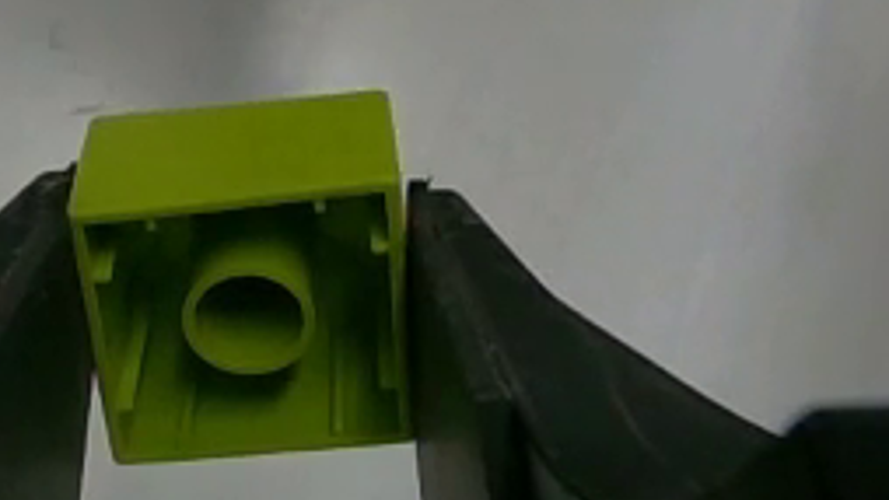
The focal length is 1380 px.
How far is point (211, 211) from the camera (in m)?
0.138
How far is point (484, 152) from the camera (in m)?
0.404
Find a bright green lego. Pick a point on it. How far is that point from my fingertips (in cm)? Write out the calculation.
Where the fingertips would meet: pixel (251, 218), depth ≈ 14.9 cm
Bright green lego: pixel (236, 229), depth ≈ 13.5 cm
Forward = object depth - fingertip depth = 13.5 - 14.9 = -1.4 cm
Right of the fingertips ≈ -0.1 cm
Down from the fingertips ≈ -0.1 cm
Total distance = √(forward² + right² + down²) = √((-1.4)² + (-0.1)² + (-0.1)²) = 1.4 cm
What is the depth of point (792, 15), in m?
0.428
